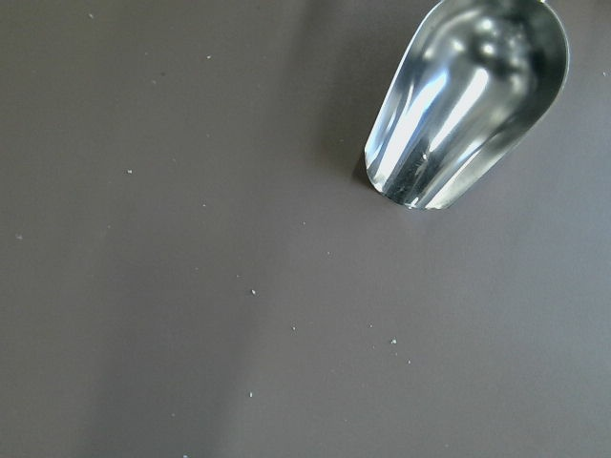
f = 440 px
<question>I'm checking: the spot at <212, 18> further than 20 cm from the camera?</question>
<answer>Yes</answer>
<question>How far from the camera would you say the spot at <186, 189> is? (in centimetres)</question>
<answer>30.6 cm</answer>
<question>Please determine how far apart the spot at <438, 211> and the spot at <449, 29> are. (in centimetres)</question>
<answer>12.2 cm</answer>
<question>Can you estimate how far the spot at <186, 189> is from the spot at <40, 187>? (in centimetres)</question>
<answer>9.9 cm</answer>
<question>What depth does the camera see the spot at <449, 29> at? (in centimetres)</question>
<answer>29.3 cm</answer>
<question>Does the spot at <40, 187> fall at a range of less than 10 cm from the camera?</question>
<answer>No</answer>
<question>In three-dimensional space, how far apart are the spot at <511, 98> and the spot at <212, 18>? (in centimetres)</question>
<answer>21.3 cm</answer>
<question>Report the depth value at the spot at <438, 211>. (in centimetres)</question>
<answer>31.4 cm</answer>
